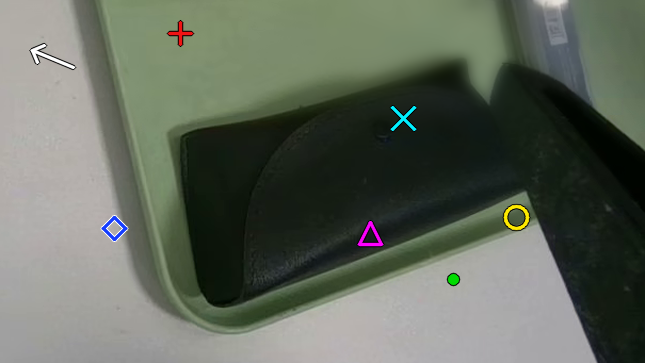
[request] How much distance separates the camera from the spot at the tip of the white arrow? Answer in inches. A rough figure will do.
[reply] 10 inches
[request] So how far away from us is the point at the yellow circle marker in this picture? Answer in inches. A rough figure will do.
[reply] 15 inches
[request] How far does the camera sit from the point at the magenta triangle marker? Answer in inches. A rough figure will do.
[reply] 12 inches
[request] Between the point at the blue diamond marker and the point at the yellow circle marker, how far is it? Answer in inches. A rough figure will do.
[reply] 8 inches
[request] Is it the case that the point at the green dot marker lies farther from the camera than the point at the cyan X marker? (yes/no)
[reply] yes
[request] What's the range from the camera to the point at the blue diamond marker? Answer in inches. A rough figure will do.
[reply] 11 inches
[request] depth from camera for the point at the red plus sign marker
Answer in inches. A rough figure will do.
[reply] 12 inches
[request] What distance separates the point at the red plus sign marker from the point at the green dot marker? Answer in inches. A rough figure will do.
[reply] 7 inches
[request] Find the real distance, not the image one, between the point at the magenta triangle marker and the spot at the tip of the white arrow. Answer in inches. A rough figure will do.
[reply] 6 inches
